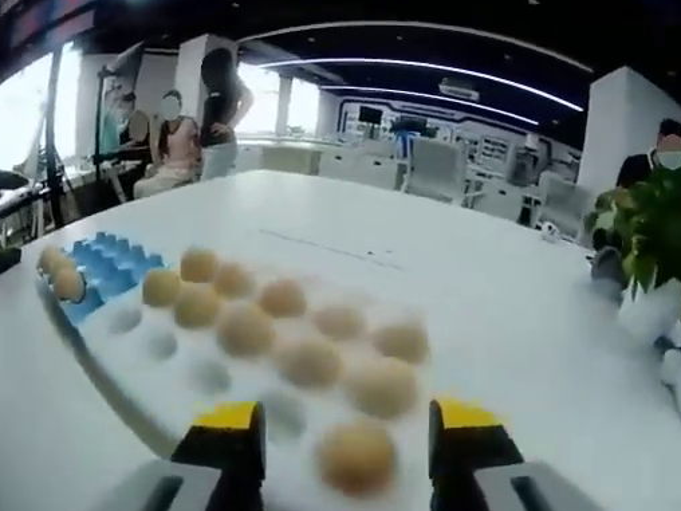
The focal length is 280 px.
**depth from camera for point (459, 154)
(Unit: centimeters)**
167.3 centimeters

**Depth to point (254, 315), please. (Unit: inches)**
7.9 inches

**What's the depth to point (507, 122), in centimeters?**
501.6 centimeters

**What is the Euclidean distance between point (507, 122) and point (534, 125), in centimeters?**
64.7 centimeters

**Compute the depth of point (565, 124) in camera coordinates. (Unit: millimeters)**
3989 millimeters

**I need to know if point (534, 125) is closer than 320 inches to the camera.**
Yes

